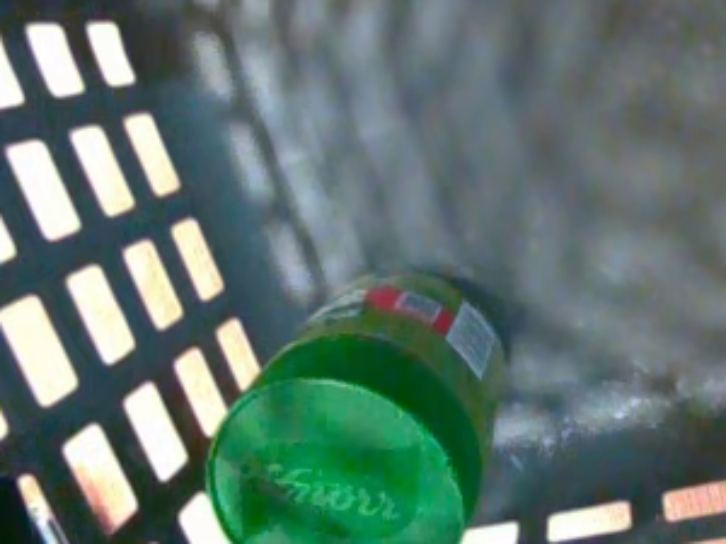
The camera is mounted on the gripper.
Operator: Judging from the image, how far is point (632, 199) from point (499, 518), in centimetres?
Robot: 11.2 cm.
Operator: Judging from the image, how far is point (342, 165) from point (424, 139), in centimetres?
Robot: 2.8 cm.
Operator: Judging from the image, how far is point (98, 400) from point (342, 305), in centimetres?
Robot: 6.8 cm.
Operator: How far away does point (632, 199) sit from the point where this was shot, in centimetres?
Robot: 22.8 cm.
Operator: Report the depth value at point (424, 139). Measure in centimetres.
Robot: 24.2 cm.
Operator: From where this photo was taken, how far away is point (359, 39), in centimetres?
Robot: 23.8 cm.
